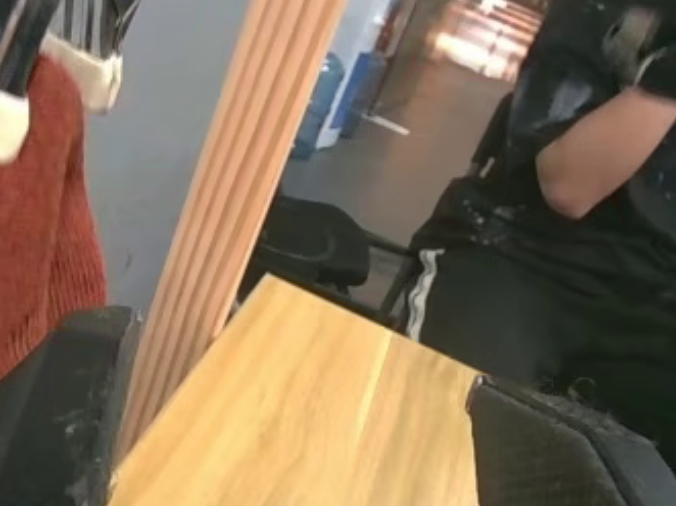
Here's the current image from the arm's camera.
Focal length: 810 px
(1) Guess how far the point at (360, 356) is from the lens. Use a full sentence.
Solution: The image puts the point at (360, 356) at a depth of 45.0 cm.
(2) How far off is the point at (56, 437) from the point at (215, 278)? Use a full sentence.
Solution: The point at (56, 437) lies at a distance from the point at (215, 278) of about 39.2 cm.
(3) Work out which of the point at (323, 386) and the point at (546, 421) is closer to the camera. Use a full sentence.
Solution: Between the point at (323, 386) and the point at (546, 421), the one closer to the camera is the point at (546, 421).
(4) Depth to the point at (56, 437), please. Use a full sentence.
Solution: In this image, the depth of the point at (56, 437) is roughly 6.5 cm.
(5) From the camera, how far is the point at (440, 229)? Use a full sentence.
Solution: The camera sees the point at (440, 229) at a depth of 104.8 cm.
